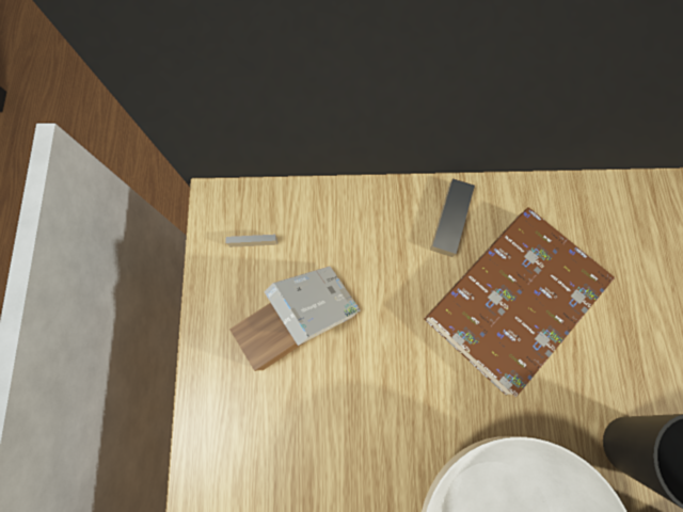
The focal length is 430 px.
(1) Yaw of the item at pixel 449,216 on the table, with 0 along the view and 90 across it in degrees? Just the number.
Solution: 19
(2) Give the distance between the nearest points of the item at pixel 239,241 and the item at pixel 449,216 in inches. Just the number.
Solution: 7.5
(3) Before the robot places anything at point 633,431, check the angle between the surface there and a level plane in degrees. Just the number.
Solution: 82
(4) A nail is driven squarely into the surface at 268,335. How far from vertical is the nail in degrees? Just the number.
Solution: 0
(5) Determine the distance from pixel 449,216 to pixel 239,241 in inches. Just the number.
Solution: 10.3
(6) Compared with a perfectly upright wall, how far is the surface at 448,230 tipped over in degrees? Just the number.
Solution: 90
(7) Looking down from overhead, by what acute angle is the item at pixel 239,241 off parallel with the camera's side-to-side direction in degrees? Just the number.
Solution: 3
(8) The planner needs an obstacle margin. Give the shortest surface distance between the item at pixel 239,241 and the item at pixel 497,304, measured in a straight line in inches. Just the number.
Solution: 7.9
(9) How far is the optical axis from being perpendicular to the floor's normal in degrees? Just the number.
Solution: 75
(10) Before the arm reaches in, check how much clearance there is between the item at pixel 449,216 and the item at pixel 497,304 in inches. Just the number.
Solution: 1.0
